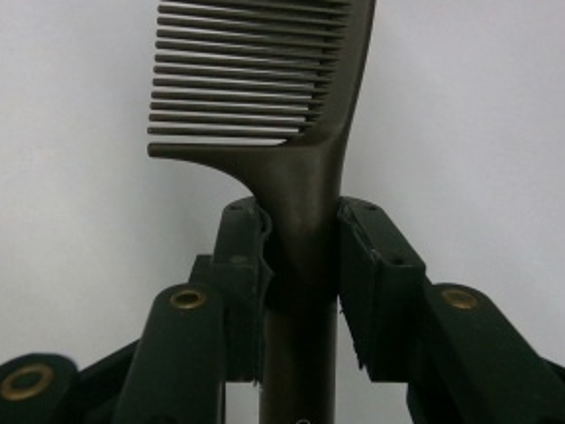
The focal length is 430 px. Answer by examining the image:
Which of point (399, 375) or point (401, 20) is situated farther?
point (401, 20)

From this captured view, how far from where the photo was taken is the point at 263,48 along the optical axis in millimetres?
81

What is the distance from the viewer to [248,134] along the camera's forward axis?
0.081 m

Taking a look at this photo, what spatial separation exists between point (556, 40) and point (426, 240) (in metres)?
0.122

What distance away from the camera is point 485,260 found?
17.4 cm

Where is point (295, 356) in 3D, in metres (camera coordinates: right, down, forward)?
(0.002, 0.029, 0.086)

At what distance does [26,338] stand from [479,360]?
5.70 inches

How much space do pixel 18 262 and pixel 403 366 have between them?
13.6 cm

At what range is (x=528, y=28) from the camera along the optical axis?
0.204 m

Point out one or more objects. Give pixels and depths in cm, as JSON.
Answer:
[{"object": "comb", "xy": [281, 91], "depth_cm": 8.2}]

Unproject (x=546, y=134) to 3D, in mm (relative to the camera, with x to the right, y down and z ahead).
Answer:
(116, -34, 192)

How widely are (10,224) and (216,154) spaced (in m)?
0.113

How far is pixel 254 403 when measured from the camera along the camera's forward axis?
145 mm

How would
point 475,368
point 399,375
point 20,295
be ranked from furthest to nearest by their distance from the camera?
point 20,295 > point 399,375 > point 475,368

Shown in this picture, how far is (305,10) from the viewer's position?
0.080 meters

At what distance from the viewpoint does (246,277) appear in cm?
6.8

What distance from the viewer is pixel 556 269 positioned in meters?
0.178

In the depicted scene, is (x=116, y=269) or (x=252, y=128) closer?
(x=252, y=128)
